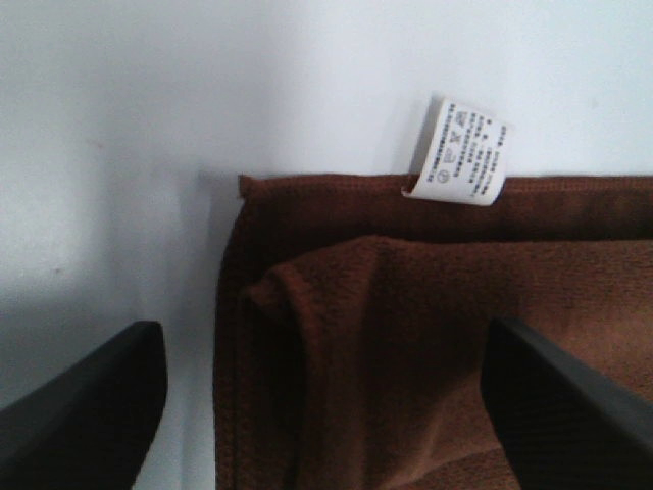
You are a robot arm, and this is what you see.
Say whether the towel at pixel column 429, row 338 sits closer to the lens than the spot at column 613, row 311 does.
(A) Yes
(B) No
(A) Yes
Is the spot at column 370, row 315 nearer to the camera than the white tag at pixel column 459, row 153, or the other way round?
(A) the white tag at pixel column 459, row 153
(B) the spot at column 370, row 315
(B) the spot at column 370, row 315
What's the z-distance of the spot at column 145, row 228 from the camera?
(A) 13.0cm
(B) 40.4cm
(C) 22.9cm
(A) 13.0cm
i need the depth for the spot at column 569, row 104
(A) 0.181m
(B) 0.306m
(A) 0.181m
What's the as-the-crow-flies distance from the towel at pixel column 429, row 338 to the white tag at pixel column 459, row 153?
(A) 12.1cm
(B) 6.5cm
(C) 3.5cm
(B) 6.5cm
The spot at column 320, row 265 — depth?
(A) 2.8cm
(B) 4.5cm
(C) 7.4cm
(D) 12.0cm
(D) 12.0cm
